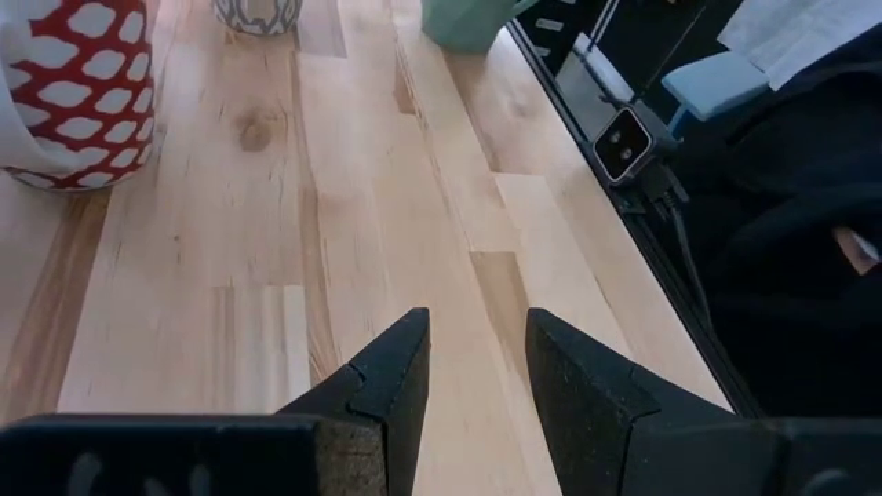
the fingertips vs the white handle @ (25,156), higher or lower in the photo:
lower
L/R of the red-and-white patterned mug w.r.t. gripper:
left
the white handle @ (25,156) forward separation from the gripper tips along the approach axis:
6.0 cm
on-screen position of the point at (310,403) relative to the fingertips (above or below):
below
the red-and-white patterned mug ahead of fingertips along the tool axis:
8.3 cm
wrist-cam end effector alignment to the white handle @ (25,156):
15.7 cm to the left, then 3.4 cm up
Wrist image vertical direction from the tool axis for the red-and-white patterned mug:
up
